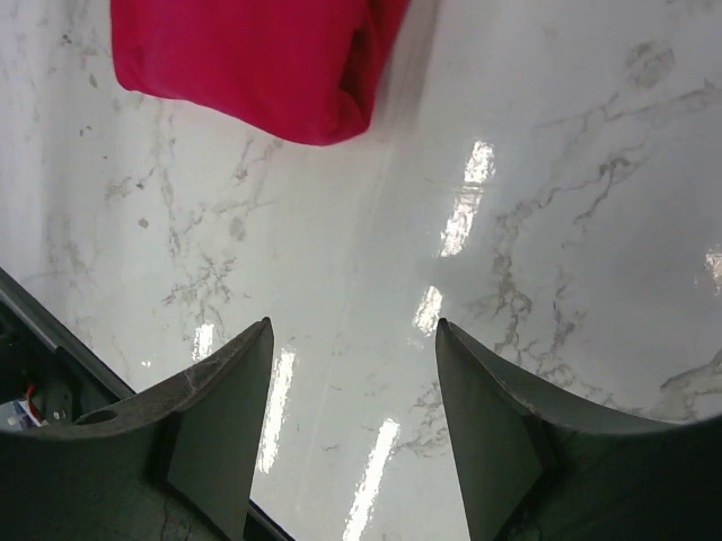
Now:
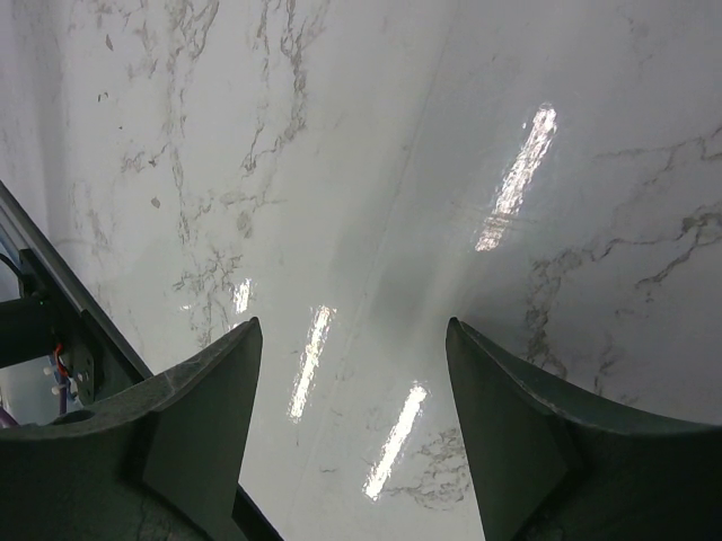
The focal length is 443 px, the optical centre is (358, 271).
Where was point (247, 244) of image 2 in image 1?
[240, 246]
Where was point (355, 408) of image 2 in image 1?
[353, 379]
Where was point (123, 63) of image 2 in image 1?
[108, 98]
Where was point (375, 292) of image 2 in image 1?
[364, 267]
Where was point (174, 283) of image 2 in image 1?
[164, 298]
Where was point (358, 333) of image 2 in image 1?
[351, 307]
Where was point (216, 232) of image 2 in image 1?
[208, 241]
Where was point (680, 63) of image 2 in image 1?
[581, 55]
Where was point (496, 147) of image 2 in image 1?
[457, 130]
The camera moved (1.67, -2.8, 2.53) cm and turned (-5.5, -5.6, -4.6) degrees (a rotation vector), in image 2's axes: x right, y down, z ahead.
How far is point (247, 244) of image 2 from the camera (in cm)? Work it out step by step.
In image 1: (240, 246)
Lens distortion: small
Corrected for the turn = (240, 246) rotated by (5.5, 5.6, 4.6) degrees = (288, 196)
Disparity in y = 196 - 244 = -48 px
Pixels from centre = 196 - 271 = -75 px
Depth = (focal length * move down - pixels from centre * move ahead) / disparity = (443 * (-2.8) - (-75) * 2.53) / (-48) = (-1240.4 - (-189.75)) / (-48) = -1050.65 / (-48) = 21.9 cm
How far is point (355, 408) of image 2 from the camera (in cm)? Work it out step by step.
In image 1: (353, 379)
Lens distortion: small
Corrected for the turn = (353, 379) rotated by (5.5, 5.6, 4.6) degrees = (389, 336)
Disparity in y = 336 - 408 = -72 px
Pixels from centre = 336 - 271 = 65 px
Depth = (focal length * move down - pixels from centre * move ahead) / disparity = (443 * (-2.8) - 65 * 2.53) / (-72) = (-1240.4 - 164.45) / (-72) = -1404.85 / (-72) = 19.5 cm
